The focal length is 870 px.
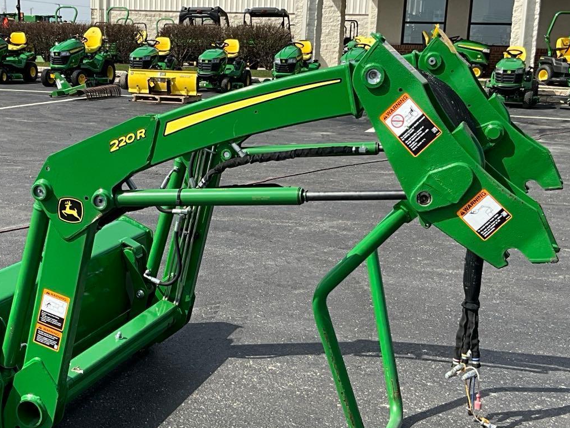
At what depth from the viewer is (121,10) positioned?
32782 millimetres

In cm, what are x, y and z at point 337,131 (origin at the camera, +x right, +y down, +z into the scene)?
(93, -147, 1580)

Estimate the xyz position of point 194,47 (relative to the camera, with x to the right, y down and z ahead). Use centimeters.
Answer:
(-292, -532, 2779)

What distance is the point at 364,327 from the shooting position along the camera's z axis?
5.33 metres

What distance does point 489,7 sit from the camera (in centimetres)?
2758

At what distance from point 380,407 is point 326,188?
6.08 m

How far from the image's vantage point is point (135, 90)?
20.8 metres

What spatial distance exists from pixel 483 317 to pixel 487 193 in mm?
2988

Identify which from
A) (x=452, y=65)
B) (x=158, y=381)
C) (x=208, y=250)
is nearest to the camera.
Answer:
(x=452, y=65)

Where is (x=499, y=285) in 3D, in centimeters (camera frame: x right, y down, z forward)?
(152, 51, 630)

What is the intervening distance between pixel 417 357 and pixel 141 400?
63.1 inches

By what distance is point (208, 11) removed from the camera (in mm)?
27452

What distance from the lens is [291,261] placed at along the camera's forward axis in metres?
6.70

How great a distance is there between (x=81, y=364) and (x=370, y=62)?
6.31 feet

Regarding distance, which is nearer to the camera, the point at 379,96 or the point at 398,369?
the point at 379,96

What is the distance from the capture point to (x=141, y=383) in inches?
172

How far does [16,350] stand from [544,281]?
4.25 m

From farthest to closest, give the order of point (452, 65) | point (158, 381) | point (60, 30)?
point (60, 30), point (158, 381), point (452, 65)

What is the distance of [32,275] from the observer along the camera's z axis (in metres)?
3.37

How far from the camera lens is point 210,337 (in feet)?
16.5

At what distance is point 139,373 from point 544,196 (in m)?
6.36

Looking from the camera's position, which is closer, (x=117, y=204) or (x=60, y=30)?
(x=117, y=204)

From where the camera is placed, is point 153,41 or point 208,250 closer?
point 208,250
